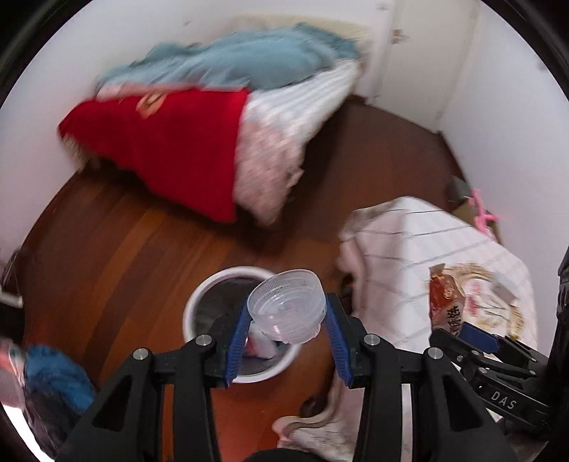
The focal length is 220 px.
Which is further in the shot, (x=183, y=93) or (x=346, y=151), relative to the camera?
(x=346, y=151)

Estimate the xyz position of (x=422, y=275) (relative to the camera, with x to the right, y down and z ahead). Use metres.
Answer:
(0.235, 0.059, 0.323)

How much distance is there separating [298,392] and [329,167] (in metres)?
1.07

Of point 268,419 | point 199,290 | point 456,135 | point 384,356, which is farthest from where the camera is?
point 456,135

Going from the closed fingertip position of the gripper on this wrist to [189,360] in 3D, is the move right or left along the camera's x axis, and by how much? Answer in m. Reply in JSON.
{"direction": "left", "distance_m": 0.034}

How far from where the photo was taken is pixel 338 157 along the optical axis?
121.3cm

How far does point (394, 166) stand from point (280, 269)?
3.483 ft

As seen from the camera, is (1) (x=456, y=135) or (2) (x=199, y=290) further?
(1) (x=456, y=135)

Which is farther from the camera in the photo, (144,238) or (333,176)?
(333,176)

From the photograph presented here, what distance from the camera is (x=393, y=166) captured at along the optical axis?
4.153 ft

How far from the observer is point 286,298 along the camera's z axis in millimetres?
128

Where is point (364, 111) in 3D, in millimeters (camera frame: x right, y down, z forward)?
(775, -1305, 1798)

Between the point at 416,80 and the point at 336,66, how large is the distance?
1.17 meters

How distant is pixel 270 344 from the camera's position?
0.54m

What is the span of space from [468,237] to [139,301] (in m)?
1.04

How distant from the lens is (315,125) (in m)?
0.55

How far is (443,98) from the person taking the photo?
1.51 m

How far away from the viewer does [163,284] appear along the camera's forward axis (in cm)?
69.3

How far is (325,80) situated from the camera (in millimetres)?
814

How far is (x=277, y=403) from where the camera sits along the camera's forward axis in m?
0.53

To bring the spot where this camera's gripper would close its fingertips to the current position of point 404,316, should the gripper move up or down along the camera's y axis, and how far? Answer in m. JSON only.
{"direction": "down", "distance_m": 0.078}

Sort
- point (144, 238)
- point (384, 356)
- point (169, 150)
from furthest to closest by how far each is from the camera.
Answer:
1. point (144, 238)
2. point (169, 150)
3. point (384, 356)

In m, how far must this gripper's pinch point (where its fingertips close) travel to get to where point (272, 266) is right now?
0.66

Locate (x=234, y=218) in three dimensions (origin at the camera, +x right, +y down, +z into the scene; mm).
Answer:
(-185, -83, 758)

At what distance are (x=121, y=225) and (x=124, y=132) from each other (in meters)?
0.43

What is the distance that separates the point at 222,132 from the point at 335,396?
0.69 meters

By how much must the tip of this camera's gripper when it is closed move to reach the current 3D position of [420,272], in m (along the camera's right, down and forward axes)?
(0.233, 0.019, 0.196)
